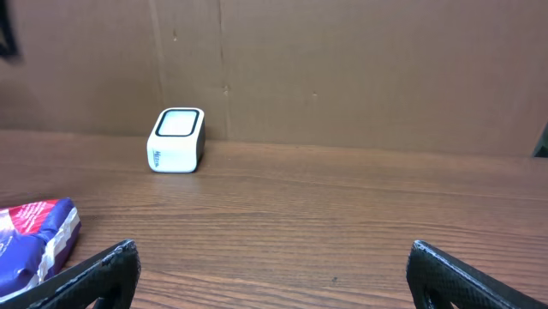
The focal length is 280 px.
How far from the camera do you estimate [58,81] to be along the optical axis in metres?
0.645

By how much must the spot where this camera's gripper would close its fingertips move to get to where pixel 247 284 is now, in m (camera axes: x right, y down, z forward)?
(-0.025, 0.106, 0.203)

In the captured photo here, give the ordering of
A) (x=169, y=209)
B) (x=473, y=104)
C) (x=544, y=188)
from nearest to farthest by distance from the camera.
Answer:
1. (x=169, y=209)
2. (x=544, y=188)
3. (x=473, y=104)

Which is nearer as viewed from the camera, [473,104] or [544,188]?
[544,188]

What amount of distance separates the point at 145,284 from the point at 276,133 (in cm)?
41.2

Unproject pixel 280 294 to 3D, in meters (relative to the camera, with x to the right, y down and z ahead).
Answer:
(0.009, 0.147, 0.287)

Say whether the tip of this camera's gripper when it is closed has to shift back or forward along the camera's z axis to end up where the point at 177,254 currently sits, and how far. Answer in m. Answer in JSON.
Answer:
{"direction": "forward", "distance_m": 0.241}

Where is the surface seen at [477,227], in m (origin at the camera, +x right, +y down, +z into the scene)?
(0.287, 0.104, 0.384)

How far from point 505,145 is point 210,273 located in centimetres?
64.7

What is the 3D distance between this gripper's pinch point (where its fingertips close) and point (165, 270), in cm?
26.8

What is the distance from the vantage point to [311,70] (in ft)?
1.859

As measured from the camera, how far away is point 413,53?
530mm

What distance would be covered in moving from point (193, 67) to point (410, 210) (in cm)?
49.6

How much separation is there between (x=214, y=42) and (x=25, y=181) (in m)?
0.426

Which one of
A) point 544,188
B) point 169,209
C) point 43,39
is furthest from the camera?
point 43,39

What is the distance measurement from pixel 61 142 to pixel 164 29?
359 millimetres

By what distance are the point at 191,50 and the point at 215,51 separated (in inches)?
2.03

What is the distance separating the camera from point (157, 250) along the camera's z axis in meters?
0.341

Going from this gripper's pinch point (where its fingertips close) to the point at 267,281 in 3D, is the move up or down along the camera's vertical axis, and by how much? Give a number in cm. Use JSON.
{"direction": "down", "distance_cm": 10.4}

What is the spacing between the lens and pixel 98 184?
1.557ft

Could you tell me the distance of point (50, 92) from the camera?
2.162 feet

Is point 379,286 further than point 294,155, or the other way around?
point 294,155

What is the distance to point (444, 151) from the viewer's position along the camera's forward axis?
60.5 cm

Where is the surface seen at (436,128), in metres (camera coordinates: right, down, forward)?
(0.349, -0.053, 0.585)

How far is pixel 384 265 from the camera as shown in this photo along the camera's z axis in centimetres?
32.3

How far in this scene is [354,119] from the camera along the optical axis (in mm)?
599

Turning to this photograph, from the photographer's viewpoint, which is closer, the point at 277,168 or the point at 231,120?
the point at 277,168
